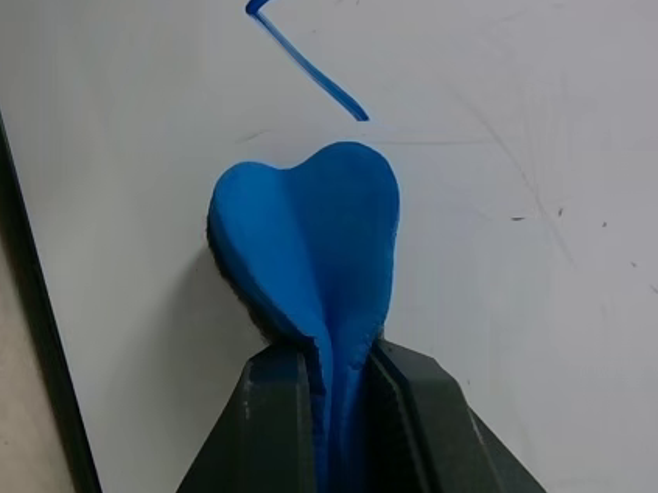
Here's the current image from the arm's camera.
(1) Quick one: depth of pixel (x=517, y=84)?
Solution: 5.0in
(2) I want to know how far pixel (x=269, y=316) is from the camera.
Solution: 3.8in
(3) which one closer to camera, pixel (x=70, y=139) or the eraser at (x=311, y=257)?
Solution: The eraser at (x=311, y=257)
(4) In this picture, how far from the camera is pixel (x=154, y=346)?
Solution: 4.6in
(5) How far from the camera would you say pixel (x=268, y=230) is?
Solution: 4.1in
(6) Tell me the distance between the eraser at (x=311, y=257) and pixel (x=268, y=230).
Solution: 0.4in
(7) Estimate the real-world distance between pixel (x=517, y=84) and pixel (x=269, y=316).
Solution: 2.8in
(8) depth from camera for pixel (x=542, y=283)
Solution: 4.8in
